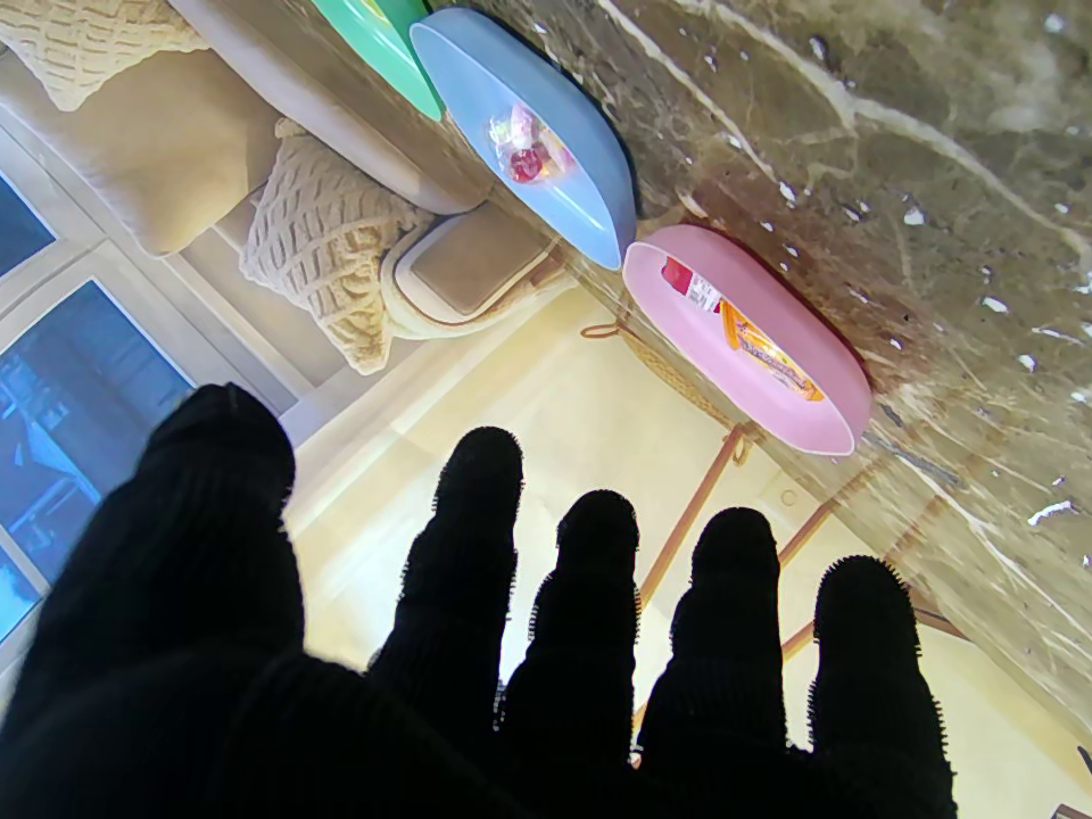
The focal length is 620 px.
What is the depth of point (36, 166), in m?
0.629
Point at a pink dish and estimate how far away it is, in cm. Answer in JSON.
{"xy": [799, 328], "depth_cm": 23.7}
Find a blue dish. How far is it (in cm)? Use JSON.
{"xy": [490, 75], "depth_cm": 24.7}
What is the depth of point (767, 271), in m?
0.245
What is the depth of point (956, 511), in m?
0.294
